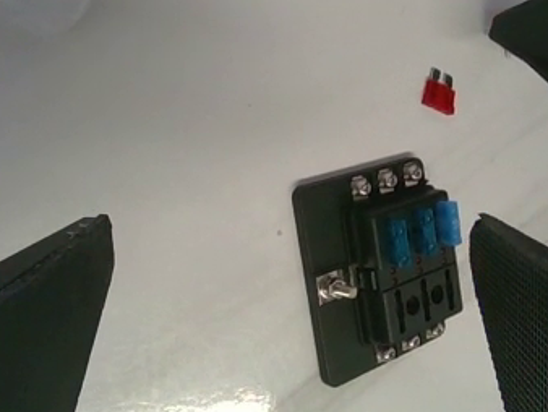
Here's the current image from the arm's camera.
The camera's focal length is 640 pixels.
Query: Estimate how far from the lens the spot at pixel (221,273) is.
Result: Close to 24.4 cm.
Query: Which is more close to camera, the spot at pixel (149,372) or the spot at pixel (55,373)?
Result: The spot at pixel (55,373) is in front.
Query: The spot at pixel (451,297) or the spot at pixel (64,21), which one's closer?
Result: The spot at pixel (64,21) is nearer.
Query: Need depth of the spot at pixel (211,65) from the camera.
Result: I'd estimate 23.5 cm.
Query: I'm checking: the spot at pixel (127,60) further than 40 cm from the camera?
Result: No.
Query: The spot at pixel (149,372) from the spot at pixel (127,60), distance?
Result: About 11.0 cm, straight-line.
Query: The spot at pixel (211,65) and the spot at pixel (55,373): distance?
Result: Somewhere around 14.6 cm.
